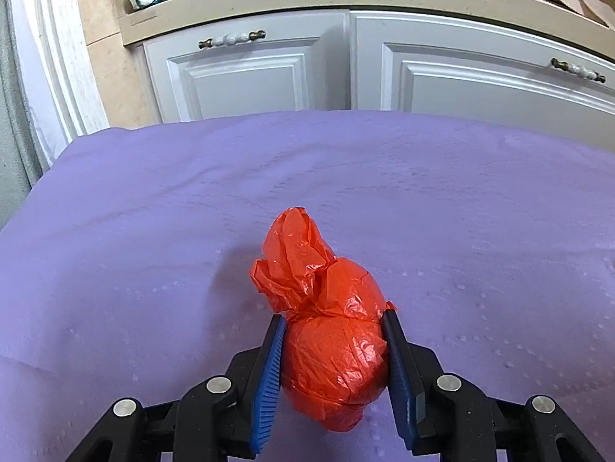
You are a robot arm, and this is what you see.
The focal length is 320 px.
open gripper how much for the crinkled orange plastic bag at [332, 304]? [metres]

roughly 0.036 metres

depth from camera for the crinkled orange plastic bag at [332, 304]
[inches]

roughly 4.2 inches

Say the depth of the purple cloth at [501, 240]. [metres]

roughly 0.188 metres

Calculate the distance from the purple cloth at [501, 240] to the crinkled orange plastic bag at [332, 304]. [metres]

roughly 0.138 metres

